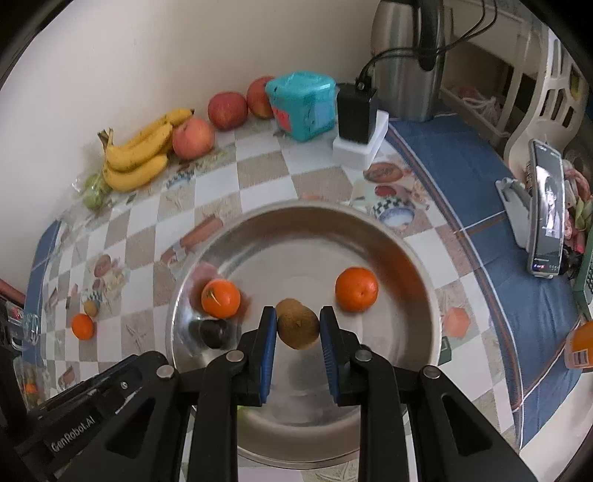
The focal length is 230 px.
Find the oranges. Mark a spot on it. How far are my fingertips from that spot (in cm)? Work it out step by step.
Where the fingertips would meet: at (297, 317), depth ≈ 12.9 cm
Oranges: at (221, 299), depth ≈ 18.7 cm
Ahead = object depth - fingertip depth = 18.7 - 12.9 = 5.8 cm
Right of the fingertips ≈ -6.5 cm
Down from the fingertips ≈ 0.1 cm
Distance = √(ahead² + right² + down²) = √(5.8² + (-6.5)² + 0.1²) = 8.7 cm
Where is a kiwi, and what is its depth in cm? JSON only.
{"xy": [297, 328], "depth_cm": 12.1}
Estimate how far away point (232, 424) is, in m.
0.051
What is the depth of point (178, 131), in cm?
29.2
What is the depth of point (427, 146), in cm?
26.7
